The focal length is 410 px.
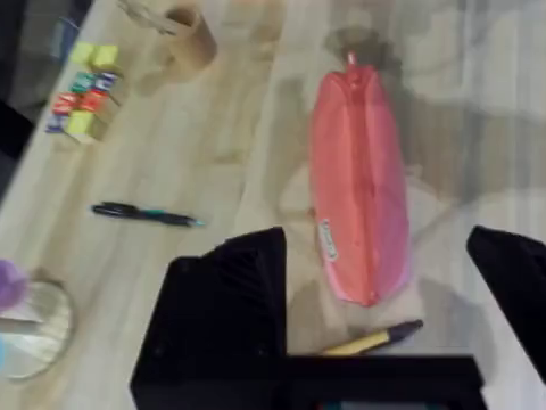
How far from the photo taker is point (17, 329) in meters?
0.439

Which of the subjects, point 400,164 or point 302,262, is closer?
point 400,164

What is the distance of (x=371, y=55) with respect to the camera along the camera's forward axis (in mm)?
502

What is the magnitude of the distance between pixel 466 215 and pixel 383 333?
0.470 ft

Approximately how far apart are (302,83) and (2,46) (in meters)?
2.079

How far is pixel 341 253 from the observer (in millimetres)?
348

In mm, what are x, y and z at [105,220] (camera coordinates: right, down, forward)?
(-199, 18, 497)

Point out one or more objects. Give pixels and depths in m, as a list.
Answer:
- bag (361, 188): 0.346 m
- black pen (147, 213): 0.479 m

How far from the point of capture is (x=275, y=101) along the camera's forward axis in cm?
50.8

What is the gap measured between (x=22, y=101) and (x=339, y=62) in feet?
5.748

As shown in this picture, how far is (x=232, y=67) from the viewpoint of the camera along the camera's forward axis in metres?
0.544

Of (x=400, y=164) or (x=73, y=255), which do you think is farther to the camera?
(x=73, y=255)

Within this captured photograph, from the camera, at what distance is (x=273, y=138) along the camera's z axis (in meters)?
0.489

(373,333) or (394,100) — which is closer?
(373,333)

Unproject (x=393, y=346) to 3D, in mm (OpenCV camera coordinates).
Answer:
(111, 131, 379)

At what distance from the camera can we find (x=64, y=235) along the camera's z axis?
50.2 centimetres

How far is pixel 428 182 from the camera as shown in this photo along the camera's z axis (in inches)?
16.86
